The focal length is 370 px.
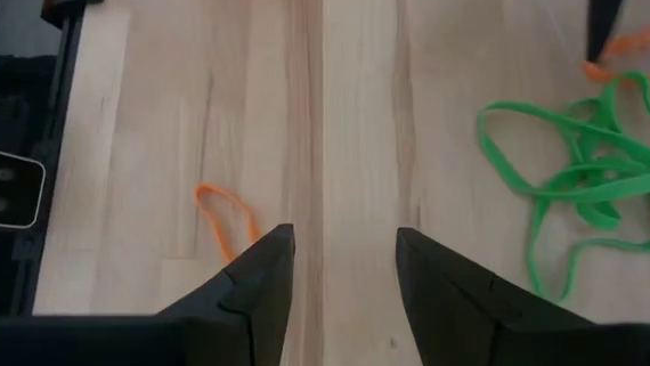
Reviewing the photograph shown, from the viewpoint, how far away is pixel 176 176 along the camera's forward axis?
8.42 inches

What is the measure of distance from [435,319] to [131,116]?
223mm

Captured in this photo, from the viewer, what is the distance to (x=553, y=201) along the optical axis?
0.16 meters

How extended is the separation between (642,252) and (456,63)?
112 mm

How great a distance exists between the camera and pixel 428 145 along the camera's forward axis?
0.18 meters

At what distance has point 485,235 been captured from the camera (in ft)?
0.55

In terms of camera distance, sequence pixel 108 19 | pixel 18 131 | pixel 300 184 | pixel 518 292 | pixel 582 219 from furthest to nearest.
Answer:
pixel 108 19 → pixel 18 131 → pixel 300 184 → pixel 582 219 → pixel 518 292

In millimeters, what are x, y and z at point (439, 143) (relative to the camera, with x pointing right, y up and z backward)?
(55, 19, -180)

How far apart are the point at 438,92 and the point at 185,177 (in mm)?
146

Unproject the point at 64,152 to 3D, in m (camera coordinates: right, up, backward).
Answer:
(-0.175, 0.021, -0.241)

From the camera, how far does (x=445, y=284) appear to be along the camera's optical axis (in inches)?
3.00

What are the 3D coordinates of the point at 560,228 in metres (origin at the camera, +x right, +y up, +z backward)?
(0.100, -0.019, -0.159)

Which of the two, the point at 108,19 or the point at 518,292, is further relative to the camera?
the point at 108,19

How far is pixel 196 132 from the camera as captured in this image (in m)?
0.22

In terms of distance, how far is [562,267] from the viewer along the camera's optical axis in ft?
0.51

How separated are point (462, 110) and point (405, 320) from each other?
4.03 inches

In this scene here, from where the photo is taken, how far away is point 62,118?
248mm

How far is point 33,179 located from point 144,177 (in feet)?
0.23

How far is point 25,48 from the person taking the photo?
146.1 cm

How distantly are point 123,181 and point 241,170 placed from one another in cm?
8.0

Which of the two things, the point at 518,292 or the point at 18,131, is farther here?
the point at 18,131

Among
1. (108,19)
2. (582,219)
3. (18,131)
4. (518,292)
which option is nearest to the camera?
(518,292)

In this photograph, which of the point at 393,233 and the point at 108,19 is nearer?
the point at 393,233
